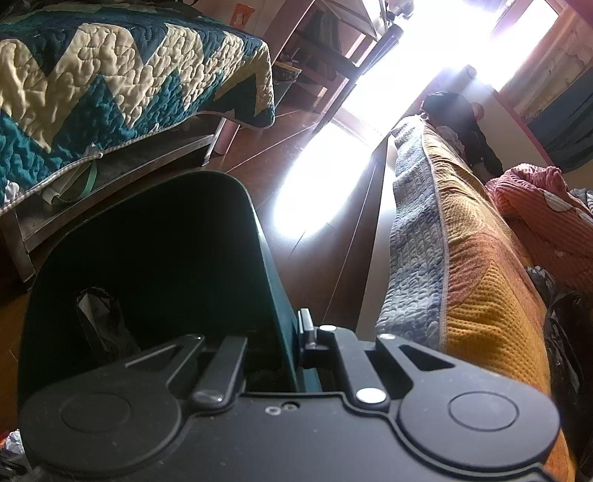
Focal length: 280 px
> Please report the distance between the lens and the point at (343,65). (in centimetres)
111.2 cm
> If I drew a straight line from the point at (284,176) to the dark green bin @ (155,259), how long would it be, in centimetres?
71.8 cm
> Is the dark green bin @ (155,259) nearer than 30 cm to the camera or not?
Yep
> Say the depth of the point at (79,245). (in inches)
7.5 in
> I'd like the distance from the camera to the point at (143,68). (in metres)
0.255 m
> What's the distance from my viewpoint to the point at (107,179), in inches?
15.0 in
